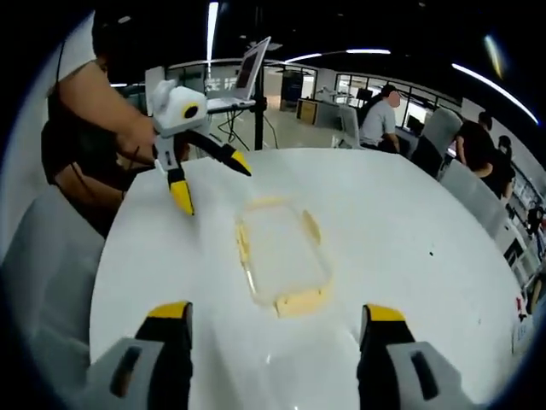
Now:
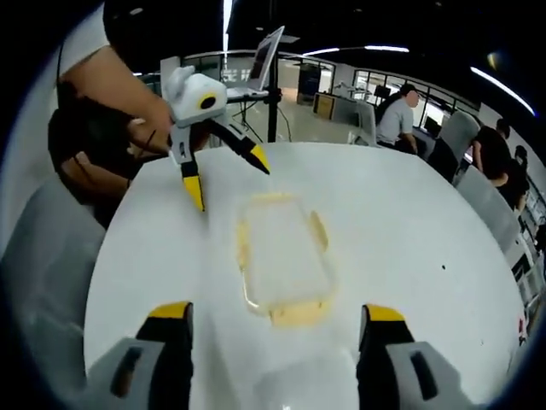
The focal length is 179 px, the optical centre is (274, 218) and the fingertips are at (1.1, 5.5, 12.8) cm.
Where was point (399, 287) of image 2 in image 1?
[392, 275]
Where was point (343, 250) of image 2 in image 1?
[336, 245]
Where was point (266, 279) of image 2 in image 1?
[266, 273]
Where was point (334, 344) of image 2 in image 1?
[334, 326]
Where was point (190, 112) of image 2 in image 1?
[175, 121]
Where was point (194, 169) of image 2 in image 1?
[180, 175]
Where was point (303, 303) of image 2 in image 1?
[304, 291]
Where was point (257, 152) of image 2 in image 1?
[238, 157]
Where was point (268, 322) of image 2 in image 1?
[273, 310]
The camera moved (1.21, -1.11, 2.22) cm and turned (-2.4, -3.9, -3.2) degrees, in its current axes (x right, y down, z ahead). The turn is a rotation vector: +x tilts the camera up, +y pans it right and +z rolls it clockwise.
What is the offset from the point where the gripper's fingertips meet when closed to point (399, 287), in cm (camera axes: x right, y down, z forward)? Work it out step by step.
In image 1: (392, 275)
Lens distortion: too large to triangulate
Depth by eye ~ 19.2 cm
Right of the camera ~ 17.5 cm
Down from the camera ~ 9.6 cm
Offset = (right, down, depth) - fingertips = (17.5, 9.6, 19.2) - (1.1, 5.5, 12.8) = (16.4, 4.1, 6.4) cm
Is that point where the fingertips would close? no
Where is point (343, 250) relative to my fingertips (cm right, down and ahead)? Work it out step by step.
In image 1: (336, 245)
Lens distortion: small
With the camera's turn undone = (336, 245) rotated by (2.4, 3.9, 3.2) degrees = (348, 242)
Shift in y = 242 - 250 = -8 px, too small to triangulate
Depth by eye ~ 23.7 cm
Right of the camera ~ 9.7 cm
Down from the camera ~ 4.5 cm
Offset = (right, down, depth) - fingertips = (9.7, 4.5, 23.7) - (1.1, 5.5, 12.8) = (8.6, -1.0, 10.9) cm
Is that point where the fingertips would close? no
